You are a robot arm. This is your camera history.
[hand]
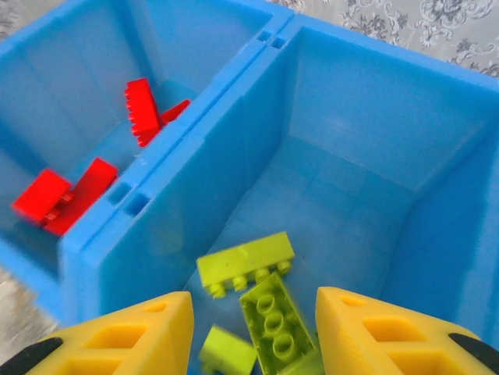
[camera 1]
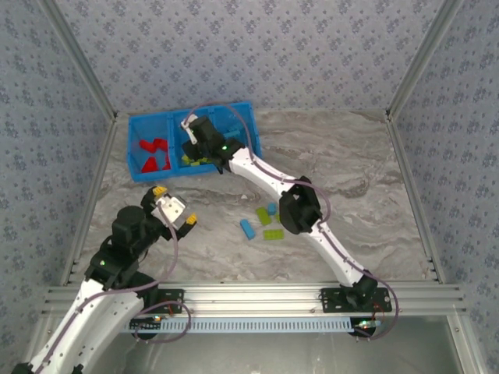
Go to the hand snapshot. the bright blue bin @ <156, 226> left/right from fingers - left by 4.8 cm
